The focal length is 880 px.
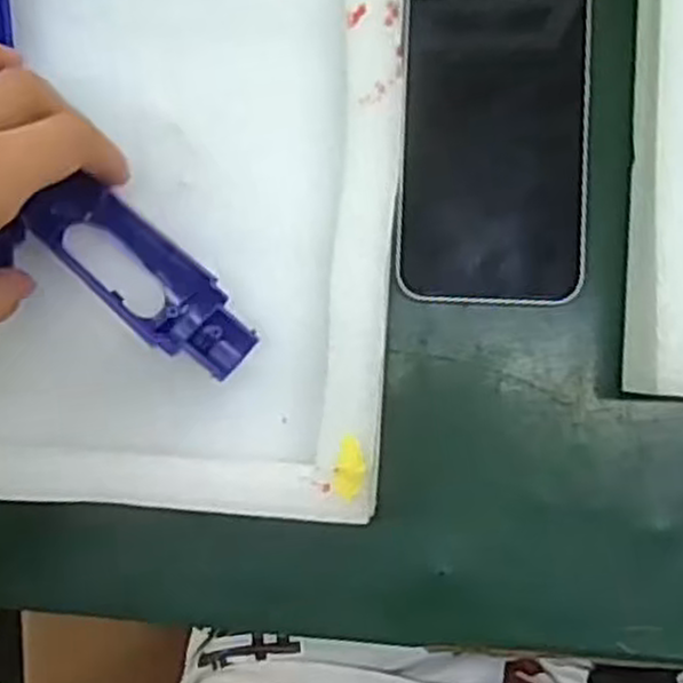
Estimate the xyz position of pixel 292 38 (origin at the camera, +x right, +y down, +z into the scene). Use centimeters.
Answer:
(-2.2, -13.1, 37.7)

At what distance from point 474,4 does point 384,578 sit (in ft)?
0.81

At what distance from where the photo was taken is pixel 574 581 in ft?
1.22

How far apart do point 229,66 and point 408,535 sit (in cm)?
21.5

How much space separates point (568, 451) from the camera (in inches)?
14.72

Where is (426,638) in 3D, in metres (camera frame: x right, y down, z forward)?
(0.034, 0.124, 0.378)

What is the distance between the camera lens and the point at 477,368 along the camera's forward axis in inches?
14.90

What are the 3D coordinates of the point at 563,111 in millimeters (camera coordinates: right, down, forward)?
(90, -95, 371)

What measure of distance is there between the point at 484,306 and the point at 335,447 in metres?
0.09

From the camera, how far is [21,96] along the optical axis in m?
0.31

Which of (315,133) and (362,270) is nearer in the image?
(362,270)

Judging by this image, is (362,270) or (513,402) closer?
(362,270)

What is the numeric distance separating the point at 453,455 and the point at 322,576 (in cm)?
7.7

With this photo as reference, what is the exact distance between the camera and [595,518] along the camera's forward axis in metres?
0.37

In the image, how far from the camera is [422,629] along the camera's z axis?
1.239 feet

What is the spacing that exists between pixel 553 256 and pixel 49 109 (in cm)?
20.8

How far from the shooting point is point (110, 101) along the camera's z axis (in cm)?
37.1

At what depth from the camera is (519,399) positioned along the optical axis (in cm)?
37.7

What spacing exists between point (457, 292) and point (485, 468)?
0.07 m

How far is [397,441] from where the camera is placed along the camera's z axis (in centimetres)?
37.9
